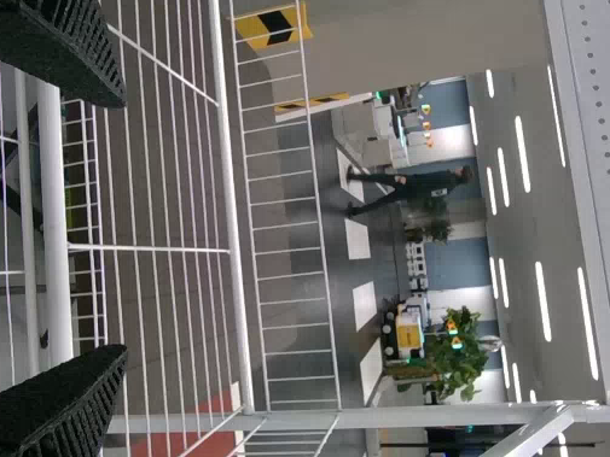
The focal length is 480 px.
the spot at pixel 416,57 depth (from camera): 1.954 metres
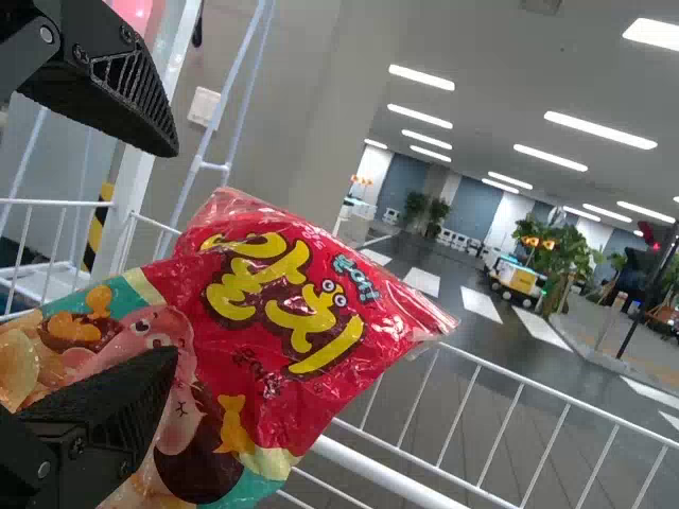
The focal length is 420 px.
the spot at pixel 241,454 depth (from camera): 0.173 metres
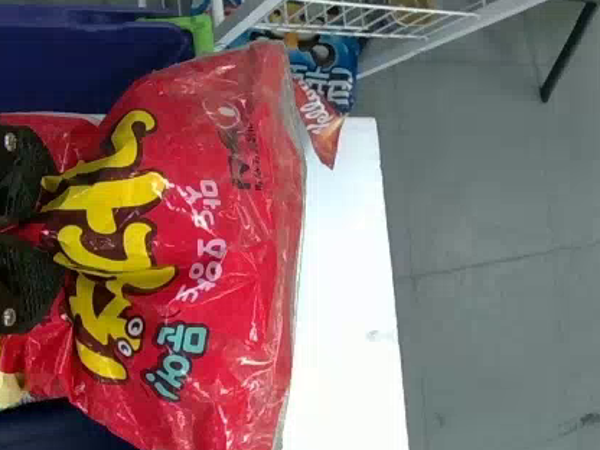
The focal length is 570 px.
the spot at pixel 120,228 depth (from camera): 0.158 metres
